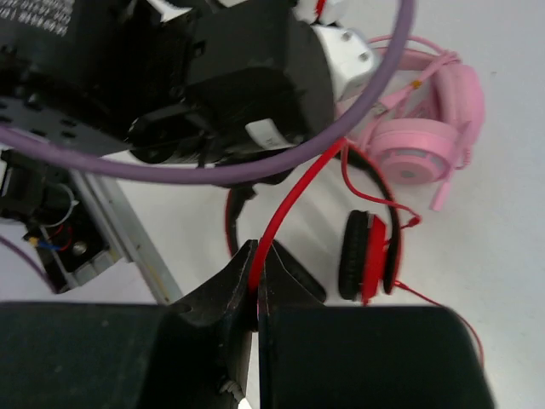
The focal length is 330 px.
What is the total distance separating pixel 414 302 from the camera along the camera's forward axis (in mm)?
409

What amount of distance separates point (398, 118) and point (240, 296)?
1.275ft

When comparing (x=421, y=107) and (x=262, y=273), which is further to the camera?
(x=421, y=107)

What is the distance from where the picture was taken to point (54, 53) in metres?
0.119

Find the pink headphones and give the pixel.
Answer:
(426,119)

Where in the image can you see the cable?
(294,200)

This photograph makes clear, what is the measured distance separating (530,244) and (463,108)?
19.5 cm

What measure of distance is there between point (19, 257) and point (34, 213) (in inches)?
5.00

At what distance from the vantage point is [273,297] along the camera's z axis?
8.2 cm

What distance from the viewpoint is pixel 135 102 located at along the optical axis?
159 mm

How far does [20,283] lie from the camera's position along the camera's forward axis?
1.595 feet

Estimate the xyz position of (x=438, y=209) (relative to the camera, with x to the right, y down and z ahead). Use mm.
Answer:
(169, 0, 340)

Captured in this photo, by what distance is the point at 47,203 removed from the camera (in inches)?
17.36

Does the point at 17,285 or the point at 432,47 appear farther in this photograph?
the point at 17,285

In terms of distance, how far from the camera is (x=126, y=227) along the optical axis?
1.603ft

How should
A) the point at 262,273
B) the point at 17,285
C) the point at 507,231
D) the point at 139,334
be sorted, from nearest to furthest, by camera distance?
1. the point at 139,334
2. the point at 262,273
3. the point at 507,231
4. the point at 17,285

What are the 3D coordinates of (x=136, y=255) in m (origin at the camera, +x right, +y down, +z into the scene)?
(-0.195, 0.065, 0.476)

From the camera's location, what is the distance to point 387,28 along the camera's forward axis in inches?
19.77

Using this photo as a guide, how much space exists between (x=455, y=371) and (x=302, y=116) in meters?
0.135
